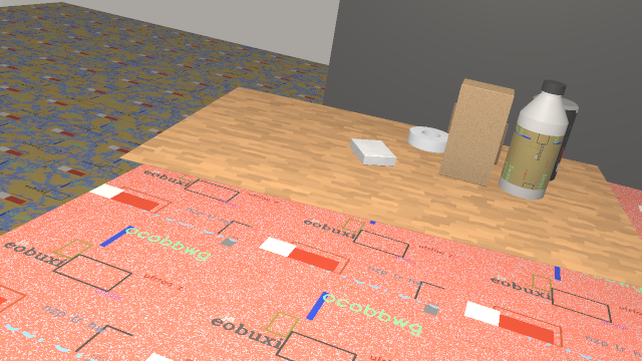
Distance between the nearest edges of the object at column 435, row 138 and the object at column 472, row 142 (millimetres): 53
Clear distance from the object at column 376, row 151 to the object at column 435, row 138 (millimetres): 72
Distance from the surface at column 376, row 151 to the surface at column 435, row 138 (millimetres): 141
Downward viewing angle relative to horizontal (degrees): 23
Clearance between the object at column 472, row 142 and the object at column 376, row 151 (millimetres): 65
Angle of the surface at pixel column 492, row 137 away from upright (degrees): 0
